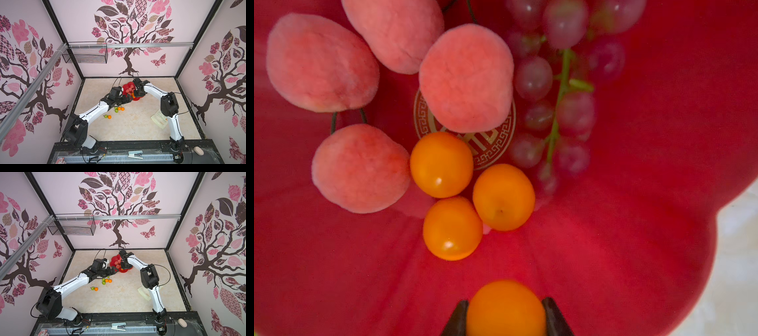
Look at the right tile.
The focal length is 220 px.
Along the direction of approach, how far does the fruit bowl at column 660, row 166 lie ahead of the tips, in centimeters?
Roughly 3cm ahead of the tips.

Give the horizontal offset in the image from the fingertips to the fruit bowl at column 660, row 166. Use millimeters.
Just about 69mm to the right.

